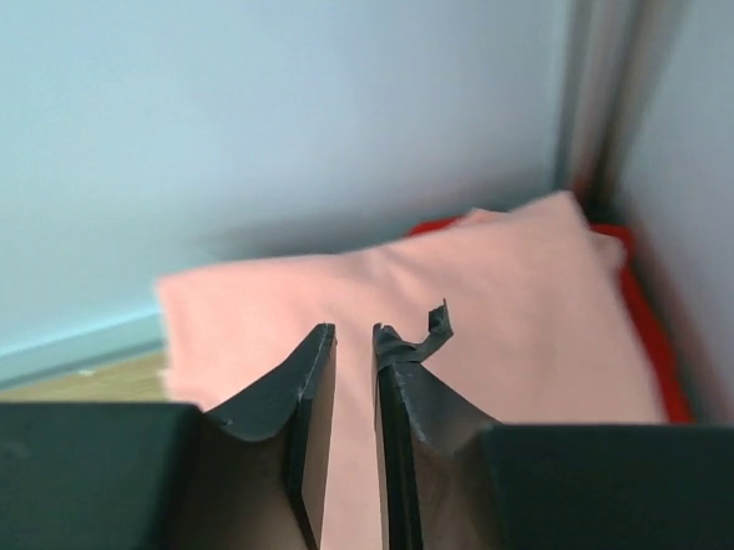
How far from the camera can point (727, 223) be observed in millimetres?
188

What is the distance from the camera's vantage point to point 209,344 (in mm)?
264

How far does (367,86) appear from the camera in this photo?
0.673 feet

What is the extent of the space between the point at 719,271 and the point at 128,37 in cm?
24.6

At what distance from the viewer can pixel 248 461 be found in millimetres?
45

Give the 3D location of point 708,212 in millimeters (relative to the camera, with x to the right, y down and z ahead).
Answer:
(139, -26, 198)

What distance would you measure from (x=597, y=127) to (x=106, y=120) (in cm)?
22.2

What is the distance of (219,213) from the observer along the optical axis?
10.53 inches

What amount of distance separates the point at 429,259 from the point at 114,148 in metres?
0.165

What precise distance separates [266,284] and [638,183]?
205mm

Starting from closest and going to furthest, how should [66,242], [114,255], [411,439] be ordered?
1. [411,439]
2. [66,242]
3. [114,255]

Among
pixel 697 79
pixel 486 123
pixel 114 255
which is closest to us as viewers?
pixel 697 79

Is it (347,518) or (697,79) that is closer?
(697,79)

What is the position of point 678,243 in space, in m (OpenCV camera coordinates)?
(0.148, -0.015, 0.232)

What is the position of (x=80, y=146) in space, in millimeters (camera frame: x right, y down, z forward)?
(-122, -55, 206)

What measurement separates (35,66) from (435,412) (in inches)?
7.19

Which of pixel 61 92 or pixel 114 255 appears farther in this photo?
pixel 114 255

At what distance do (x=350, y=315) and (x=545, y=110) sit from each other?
14.2 cm

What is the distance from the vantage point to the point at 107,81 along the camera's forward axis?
18.0 cm

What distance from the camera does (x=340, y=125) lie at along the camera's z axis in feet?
0.731

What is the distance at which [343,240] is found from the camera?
1.043 ft

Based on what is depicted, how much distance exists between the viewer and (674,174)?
216 mm

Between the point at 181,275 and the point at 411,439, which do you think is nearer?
the point at 411,439
